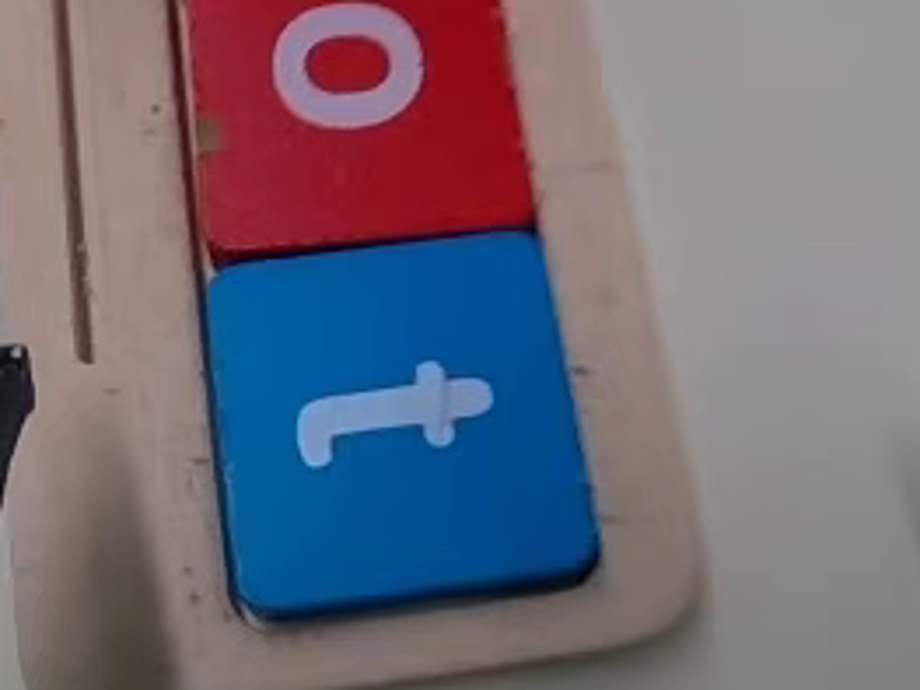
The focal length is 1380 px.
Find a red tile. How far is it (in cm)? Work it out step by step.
Location: (351, 75)
Opposite edges: (196, 116), (508, 79)
Size in pixels = √((508 - 196)² + (116 - 79)²) = 314 px
Real size ≈ 2.9 cm
Depth = focal length · real size / size in pixels = 1380 · 2.9 / 314 = 12.7 cm
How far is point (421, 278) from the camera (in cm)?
12.2
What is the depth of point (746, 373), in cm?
12.7
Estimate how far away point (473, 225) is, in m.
0.124
